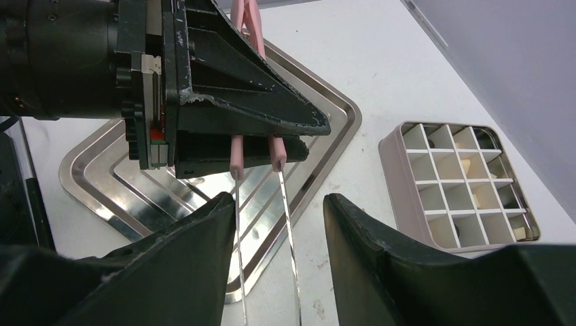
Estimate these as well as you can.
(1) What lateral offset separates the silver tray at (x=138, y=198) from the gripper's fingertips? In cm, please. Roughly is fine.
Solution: Left: 17 cm.
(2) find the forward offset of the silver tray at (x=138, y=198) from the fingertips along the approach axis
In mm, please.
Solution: Around 106 mm.
